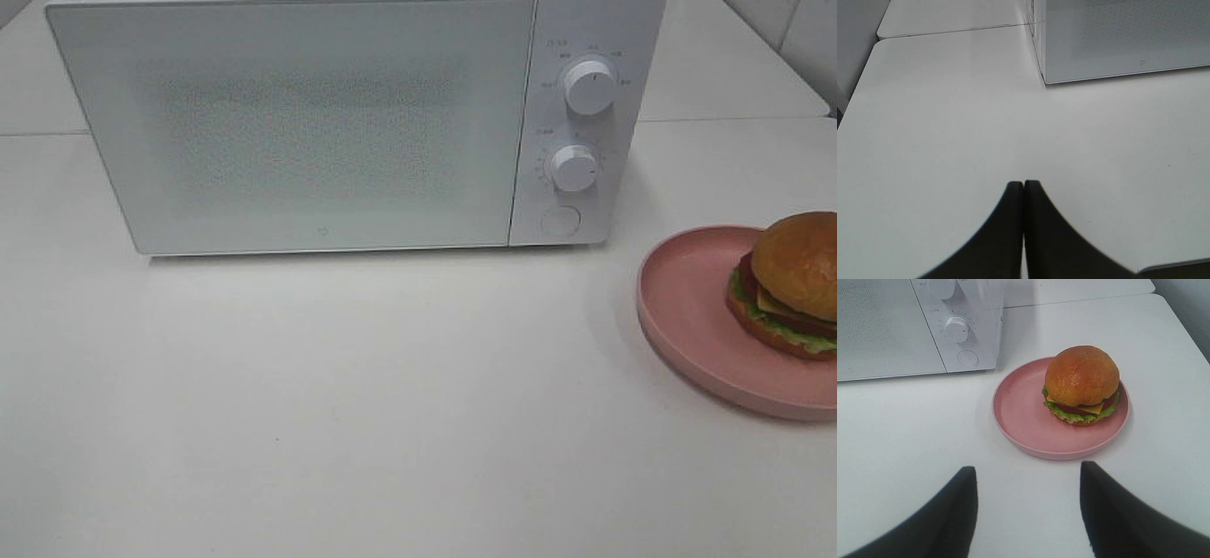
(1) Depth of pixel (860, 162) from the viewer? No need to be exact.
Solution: 33 centimeters, roughly.
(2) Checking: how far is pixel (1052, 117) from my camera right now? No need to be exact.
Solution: Depth: 36 centimeters.
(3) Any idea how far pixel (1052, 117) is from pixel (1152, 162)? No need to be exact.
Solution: ~11 centimeters
